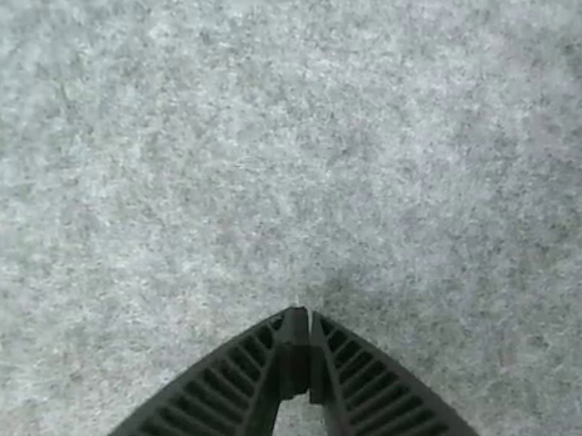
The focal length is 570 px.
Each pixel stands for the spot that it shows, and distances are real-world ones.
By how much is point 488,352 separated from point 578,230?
3.8 centimetres

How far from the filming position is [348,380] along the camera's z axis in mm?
102

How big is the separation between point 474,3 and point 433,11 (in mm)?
11

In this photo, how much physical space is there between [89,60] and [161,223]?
47 millimetres

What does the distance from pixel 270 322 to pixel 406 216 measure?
4.4cm

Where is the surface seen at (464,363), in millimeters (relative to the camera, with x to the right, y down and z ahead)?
(42, 35, 133)

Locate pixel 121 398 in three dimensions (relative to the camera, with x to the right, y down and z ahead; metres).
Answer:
(-0.041, 0.044, 0.142)

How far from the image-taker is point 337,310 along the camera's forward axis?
0.455 feet

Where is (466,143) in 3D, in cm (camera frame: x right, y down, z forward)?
(4.5, -1.9, 14.1)

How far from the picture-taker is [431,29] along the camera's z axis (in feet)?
0.478

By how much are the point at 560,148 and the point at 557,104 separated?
0.038 ft

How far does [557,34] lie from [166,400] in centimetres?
12.7

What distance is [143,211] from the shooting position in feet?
0.483

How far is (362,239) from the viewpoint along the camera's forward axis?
0.460ft

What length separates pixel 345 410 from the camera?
3.72 inches

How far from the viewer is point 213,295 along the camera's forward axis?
142mm

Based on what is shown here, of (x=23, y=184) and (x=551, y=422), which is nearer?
(x=551, y=422)

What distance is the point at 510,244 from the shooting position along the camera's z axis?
0.448 ft

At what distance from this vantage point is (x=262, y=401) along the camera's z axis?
0.330ft
